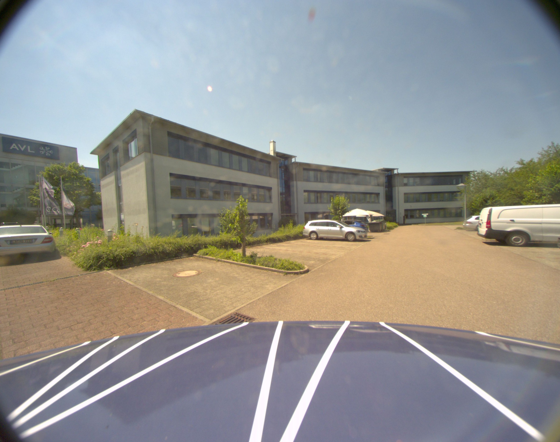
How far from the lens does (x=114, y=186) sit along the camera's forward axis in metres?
18.6

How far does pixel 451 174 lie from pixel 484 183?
1595 centimetres

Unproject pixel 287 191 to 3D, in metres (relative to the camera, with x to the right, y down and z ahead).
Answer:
(0.92, -4.59, 28.57)

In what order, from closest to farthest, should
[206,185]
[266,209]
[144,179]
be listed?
[144,179]
[206,185]
[266,209]

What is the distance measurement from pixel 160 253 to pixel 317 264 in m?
5.92

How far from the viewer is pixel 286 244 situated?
43.2 feet

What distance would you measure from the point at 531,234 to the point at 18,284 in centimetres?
1834

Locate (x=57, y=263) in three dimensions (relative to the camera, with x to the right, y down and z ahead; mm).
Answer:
(-8904, 1621, 7832)

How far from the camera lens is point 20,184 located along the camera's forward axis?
99.8 feet

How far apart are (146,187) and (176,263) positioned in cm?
928

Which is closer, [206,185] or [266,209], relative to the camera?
[206,185]

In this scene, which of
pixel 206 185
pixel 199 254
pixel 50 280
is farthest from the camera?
pixel 206 185

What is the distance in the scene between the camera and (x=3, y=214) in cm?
2690

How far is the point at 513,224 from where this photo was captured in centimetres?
891

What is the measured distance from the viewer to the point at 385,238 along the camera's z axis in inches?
617

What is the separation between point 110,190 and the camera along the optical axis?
19.4m

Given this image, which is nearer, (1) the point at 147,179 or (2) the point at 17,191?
(1) the point at 147,179

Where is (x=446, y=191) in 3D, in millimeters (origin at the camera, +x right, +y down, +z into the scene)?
(32487, -6239, 38729)

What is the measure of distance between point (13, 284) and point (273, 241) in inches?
402

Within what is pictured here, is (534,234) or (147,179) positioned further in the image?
(147,179)

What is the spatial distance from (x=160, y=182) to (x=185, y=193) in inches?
80.7

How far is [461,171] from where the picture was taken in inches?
1497

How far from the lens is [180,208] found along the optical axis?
1566 cm
